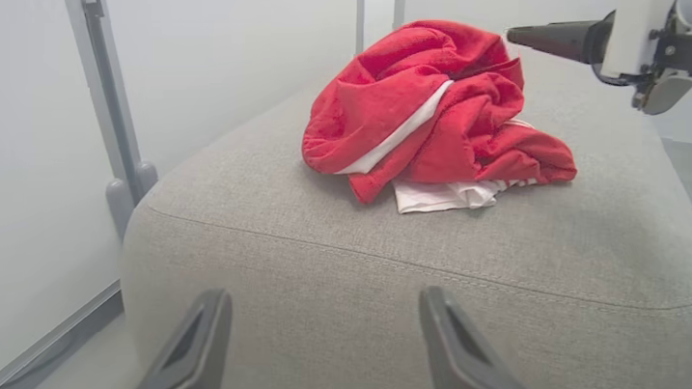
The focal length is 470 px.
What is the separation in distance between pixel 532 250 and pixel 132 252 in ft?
1.242

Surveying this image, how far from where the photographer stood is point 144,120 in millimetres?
821

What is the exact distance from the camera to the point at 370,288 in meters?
0.371

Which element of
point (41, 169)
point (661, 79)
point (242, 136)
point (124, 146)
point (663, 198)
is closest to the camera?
point (661, 79)

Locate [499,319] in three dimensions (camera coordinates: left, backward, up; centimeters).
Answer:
(-11.3, -34.0, -9.2)

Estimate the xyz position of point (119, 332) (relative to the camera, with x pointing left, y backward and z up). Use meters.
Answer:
(0.395, -0.780, -0.238)

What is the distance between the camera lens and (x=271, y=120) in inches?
24.83

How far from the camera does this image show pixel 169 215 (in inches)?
18.06

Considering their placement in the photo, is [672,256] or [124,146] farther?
[124,146]

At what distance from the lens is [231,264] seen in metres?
0.416

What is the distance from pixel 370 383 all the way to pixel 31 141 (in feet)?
1.808

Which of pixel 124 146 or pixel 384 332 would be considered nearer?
pixel 384 332

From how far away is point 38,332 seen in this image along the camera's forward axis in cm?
65.1

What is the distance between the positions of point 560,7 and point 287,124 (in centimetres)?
112.9

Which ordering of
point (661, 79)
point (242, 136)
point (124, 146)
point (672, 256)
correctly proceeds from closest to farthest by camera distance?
point (661, 79), point (672, 256), point (242, 136), point (124, 146)

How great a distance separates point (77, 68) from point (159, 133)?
19.4cm

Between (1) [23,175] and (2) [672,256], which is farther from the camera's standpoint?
(1) [23,175]

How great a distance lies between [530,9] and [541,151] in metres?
1.186

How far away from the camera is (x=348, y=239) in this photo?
391mm

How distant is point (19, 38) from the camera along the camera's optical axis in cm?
60.1

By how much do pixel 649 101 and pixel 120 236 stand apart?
0.762 meters

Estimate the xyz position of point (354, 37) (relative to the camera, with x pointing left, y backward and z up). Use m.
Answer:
(-0.027, -1.606, 0.499)

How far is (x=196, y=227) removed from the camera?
439 millimetres
